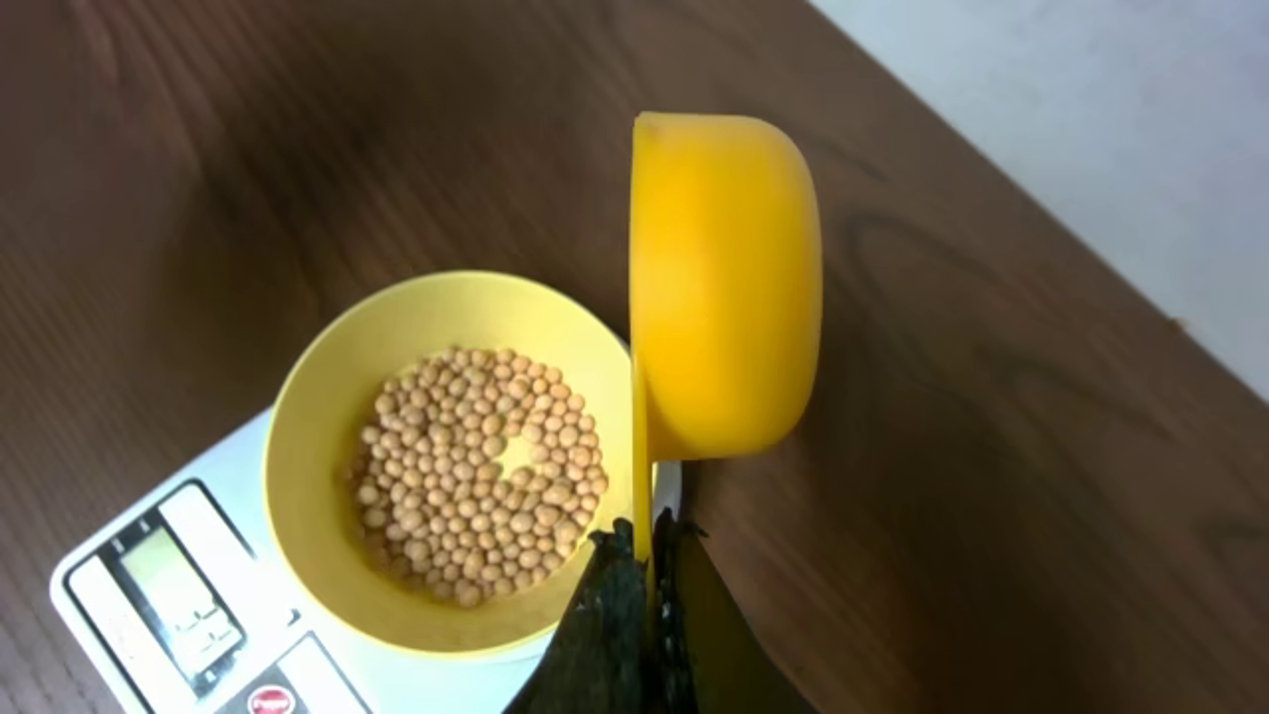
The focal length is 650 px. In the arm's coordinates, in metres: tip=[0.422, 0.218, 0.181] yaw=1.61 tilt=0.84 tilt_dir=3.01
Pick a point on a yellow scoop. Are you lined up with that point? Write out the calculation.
Yellow scoop: at (724, 217)
Spot straight below the gripper: (627, 590)
Offset right in the picture ≈ 0.010 m
Offset up in the picture ≈ 0.051 m
Picture right, in the arm's axes = (cos(yaw), sin(yaw)) = (cos(1.61), sin(1.61)) = (-0.039, 0.999)
Picture up, in the arm's axes = (-sin(yaw), cos(yaw)) = (-0.999, -0.039)
Move = offset right * picture right + offset up * picture up = 0.010 * (-0.039, 0.999) + 0.051 * (-0.999, -0.039) = (-0.051, 0.008) m
New position = tip + move = (0.422, 0.218) + (-0.051, 0.008) = (0.371, 0.226) m
Distance to move = sqrt((-0.051)^2 + 0.008^2) = 0.052 m
Lined up (within 0.02 m)? 0.052 >= 0.02, so no
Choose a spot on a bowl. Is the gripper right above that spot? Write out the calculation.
Bowl: at (443, 310)
Spot straight below the gripper: (627, 590)
Offset right in the picture ≈ -0.046 m
Offset up in the picture ≈ 0.099 m
Picture right, in the arm's axes = (cos(yaw), sin(yaw)) = (cos(1.61), sin(1.61)) = (-0.039, 0.999)
Picture up, in the arm's axes = (-sin(yaw), cos(yaw)) = (-0.999, -0.039)
Move = offset right * picture right + offset up * picture up = -0.046 * (-0.039, 0.999) + 0.099 * (-0.999, -0.039) = (-0.097, -0.050) m
New position = tip + move = (0.422, 0.218) + (-0.097, -0.050) = (0.325, 0.168) m
Distance to move = sqrt((-0.097)^2 + (-0.050)^2) = 0.109 m
Lined up (within 0.02 m)? 0.109 >= 0.02, so no
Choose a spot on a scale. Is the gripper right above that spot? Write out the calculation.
Scale: at (205, 635)
Spot straight below the gripper: (627, 590)
Offset right in the picture ≈ -0.121 m
Offset up in the picture ≈ -0.009 m
Picture right, in the arm's axes = (cos(yaw), sin(yaw)) = (cos(1.61), sin(1.61)) = (-0.039, 0.999)
Picture up, in the arm's axes = (-sin(yaw), cos(yaw)) = (-0.999, -0.039)
Move = offset right * picture right + offset up * picture up = -0.121 * (-0.039, 0.999) + (-0.009) * (-0.999, -0.039) = (0.014, -0.121) m
New position = tip + move = (0.422, 0.218) + (0.014, -0.121) = (0.436, 0.097) m
Distance to move = sqrt(0.014^2 + (-0.121)^2) = 0.122 m
Lined up (within 0.02 m)? 0.122 >= 0.02, so no
